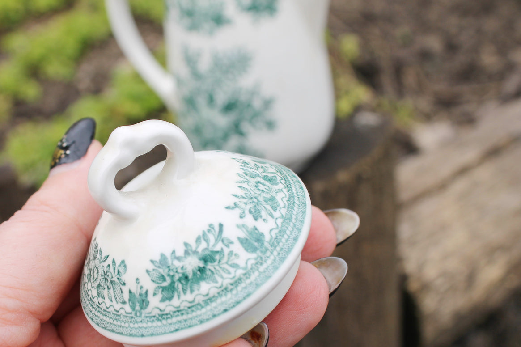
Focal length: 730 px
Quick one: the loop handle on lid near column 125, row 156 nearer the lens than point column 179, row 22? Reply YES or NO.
YES.
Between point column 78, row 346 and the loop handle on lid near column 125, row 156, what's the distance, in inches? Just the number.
3.3
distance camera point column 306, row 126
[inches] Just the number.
11.6
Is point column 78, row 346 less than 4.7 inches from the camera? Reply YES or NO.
NO.
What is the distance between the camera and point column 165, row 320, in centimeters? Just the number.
19.5
